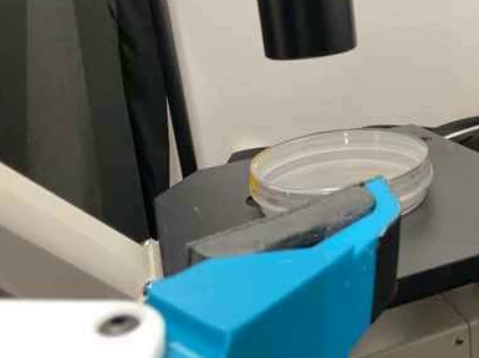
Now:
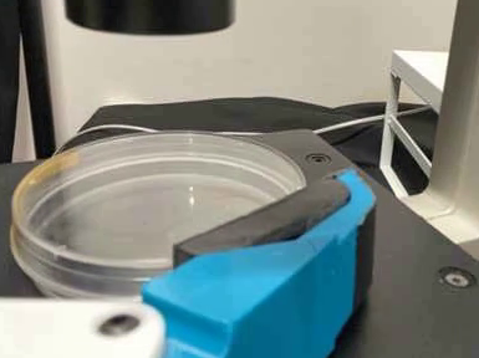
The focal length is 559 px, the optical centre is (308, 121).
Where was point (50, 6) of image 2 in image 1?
[188, 77]
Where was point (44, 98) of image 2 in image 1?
[190, 155]
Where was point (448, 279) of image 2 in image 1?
out of view
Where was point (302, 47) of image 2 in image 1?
[404, 81]
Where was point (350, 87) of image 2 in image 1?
[454, 111]
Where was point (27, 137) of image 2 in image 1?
hidden
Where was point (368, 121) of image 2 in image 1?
[468, 131]
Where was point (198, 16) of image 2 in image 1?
[335, 39]
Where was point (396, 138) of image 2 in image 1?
out of view
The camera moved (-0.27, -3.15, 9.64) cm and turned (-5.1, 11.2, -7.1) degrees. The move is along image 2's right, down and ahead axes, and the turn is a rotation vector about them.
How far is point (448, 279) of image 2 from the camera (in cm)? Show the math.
In image 1: out of view, so can't triangulate
Depth by eye ≈ 17.3 cm
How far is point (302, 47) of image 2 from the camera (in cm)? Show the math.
In image 1: (404, 81)
Lens distortion: small
Without the rotation = (404, 81) rotated by (5.1, -11.2, 7.1) degrees = (302, 37)
Shift in y = 37 - 47 = -10 px
Pixels from centre = 37 - 121 = -84 px
Depth = (focal length × move down - pixels from centre × move ahead) / shift = (559 × (-3.15) - (-84) × 9.64) / (-10) = (-1760.85 - (-809.76)) / (-10) = -951.09 / (-10) = 95.1 cm
